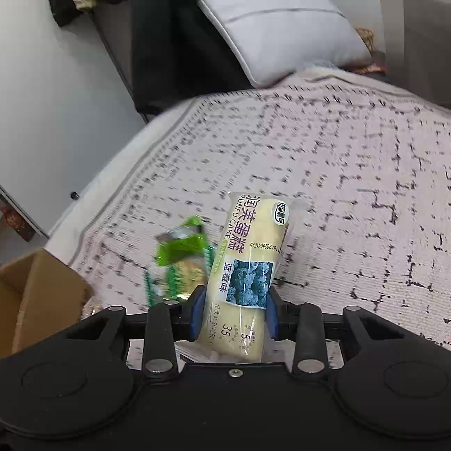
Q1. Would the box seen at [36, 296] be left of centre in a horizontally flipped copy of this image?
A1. no

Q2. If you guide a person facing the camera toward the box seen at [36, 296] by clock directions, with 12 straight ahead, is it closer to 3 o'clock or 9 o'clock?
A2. 3 o'clock

